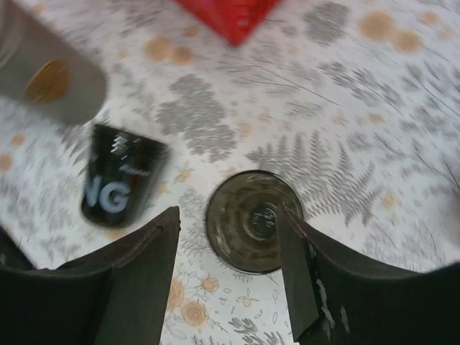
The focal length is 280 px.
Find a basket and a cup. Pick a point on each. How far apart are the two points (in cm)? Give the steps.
Basket: at (233, 18), depth ≈ 31.1 cm
Cup: at (126, 163), depth ≈ 30.2 cm
Difference across the image ≈ 19.8 cm
Depth difference = 31.1 − 30.2 = 0.9 cm
Total distance = √(difference across the image² + depth difference²) = √(19.8² + 0.9²) = 19.8 cm
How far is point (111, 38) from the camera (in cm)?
41.6
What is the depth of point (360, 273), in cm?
6.3
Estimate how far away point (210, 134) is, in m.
0.361
